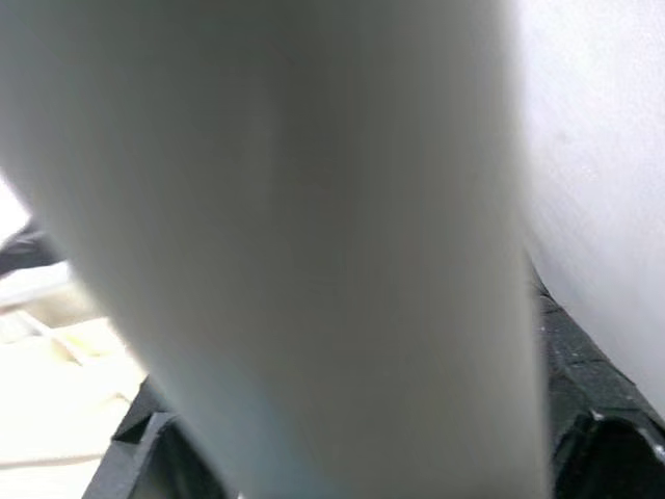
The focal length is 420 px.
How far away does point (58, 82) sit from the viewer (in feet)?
0.239

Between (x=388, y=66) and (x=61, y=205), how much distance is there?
8.0 cm

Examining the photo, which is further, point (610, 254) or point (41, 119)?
point (610, 254)

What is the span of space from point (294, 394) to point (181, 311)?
3.0cm

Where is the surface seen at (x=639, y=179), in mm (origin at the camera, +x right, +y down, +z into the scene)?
(160, -35, 218)

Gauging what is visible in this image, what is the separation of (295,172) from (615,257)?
0.804 ft

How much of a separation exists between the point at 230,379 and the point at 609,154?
0.246 meters

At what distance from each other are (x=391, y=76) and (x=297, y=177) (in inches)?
1.16

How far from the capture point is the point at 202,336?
0.092 metres

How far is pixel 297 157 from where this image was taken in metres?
0.088

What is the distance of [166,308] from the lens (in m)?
0.091

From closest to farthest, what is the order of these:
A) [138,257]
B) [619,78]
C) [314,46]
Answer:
[314,46] < [138,257] < [619,78]

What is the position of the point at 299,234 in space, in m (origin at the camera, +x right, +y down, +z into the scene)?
(-0.006, -0.002, 0.084)

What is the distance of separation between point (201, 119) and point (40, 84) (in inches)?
1.14

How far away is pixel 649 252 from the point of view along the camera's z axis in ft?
0.728

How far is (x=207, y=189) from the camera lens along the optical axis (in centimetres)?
9.1

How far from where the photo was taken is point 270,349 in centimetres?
8.6

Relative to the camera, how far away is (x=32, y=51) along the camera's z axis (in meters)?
0.072

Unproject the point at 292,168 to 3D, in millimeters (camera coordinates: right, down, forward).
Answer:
(-8, -16, 88)

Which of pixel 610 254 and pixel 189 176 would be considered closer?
pixel 189 176

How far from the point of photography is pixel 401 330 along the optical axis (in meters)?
0.081

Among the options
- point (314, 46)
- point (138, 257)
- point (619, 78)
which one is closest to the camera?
point (314, 46)
